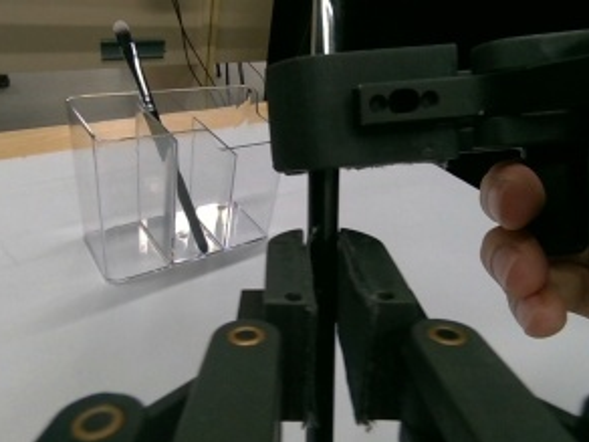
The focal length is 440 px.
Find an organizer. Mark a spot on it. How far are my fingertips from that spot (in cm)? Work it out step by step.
Where the fingertips would meet: pixel (316, 267), depth ≈ 11.2 cm
Organizer: pixel (206, 144), depth ≈ 25.5 cm
Ahead = object depth − fingertip depth = 25.5 − 11.2 = 14.3 cm
Right of the fingertips ≈ -5.0 cm
Down from the fingertips ≈ -6.3 cm
Distance = √(ahead² + right² + down²) = √(14.3² + (-5.0)² + (-6.3)²) = 16.4 cm
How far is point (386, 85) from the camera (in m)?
0.07
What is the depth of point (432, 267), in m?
0.35
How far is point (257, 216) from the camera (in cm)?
32.4
